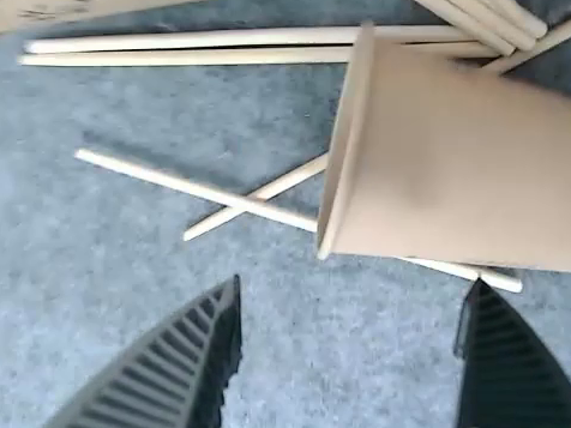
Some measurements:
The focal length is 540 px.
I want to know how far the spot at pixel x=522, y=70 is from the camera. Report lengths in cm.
19.3 centimeters
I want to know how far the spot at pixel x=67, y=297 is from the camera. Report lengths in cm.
28.2 centimeters
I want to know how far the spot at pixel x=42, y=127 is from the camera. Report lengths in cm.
25.1 centimeters
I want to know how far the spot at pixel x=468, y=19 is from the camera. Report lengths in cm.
19.0 centimeters
